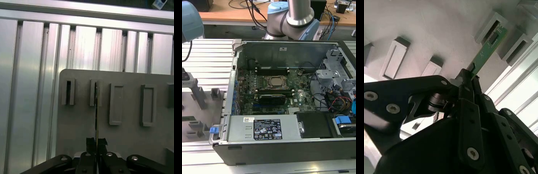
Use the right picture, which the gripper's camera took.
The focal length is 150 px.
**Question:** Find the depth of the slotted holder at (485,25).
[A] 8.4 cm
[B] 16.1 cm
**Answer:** B

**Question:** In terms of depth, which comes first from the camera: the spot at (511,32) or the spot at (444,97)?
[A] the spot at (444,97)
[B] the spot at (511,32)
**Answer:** A

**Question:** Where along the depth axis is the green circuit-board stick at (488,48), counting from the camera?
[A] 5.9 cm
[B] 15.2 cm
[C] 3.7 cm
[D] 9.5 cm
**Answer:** B

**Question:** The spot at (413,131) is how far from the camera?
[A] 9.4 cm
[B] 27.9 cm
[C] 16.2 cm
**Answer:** B

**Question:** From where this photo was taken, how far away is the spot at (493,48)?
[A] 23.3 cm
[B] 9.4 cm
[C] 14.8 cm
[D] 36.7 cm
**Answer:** C

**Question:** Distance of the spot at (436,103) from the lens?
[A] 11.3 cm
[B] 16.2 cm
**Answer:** A

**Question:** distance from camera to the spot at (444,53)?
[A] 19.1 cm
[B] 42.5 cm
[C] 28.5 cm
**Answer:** A

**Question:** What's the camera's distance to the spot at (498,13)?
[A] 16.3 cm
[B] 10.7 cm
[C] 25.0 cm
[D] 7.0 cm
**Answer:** A

